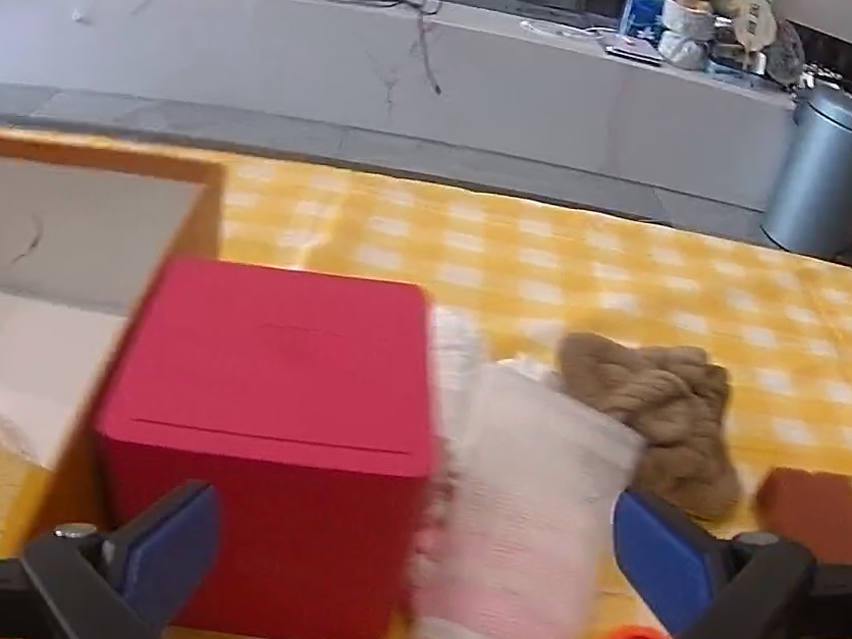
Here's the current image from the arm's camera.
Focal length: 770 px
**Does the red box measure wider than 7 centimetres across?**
yes

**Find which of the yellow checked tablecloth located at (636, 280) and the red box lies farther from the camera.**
the yellow checked tablecloth

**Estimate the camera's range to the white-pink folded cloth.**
33.5 centimetres

